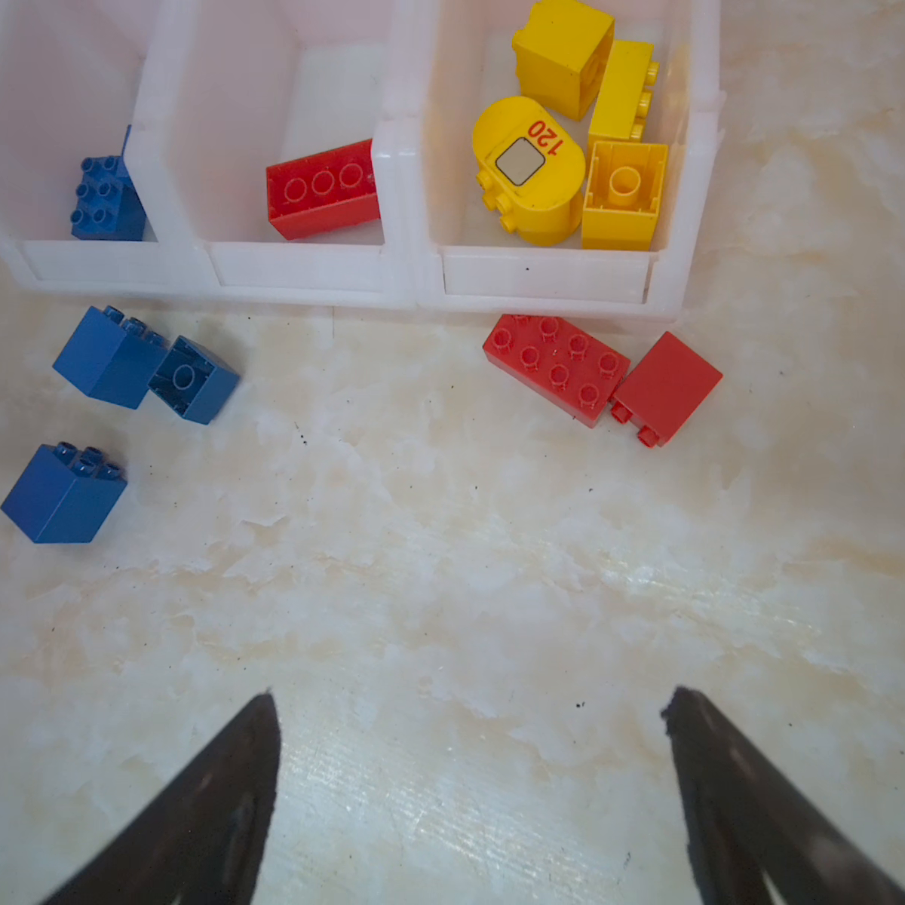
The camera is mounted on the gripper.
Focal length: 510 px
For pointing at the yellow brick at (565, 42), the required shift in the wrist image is up.
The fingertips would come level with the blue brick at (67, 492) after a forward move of 16.0 centimeters.
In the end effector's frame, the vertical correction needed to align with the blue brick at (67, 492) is 5.2 centimeters down.
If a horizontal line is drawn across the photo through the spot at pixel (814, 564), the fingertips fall below it.
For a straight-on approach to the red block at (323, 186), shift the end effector 8.1 centimeters left and 8.0 centimeters up.
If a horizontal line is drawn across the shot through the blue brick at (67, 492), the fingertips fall below it.
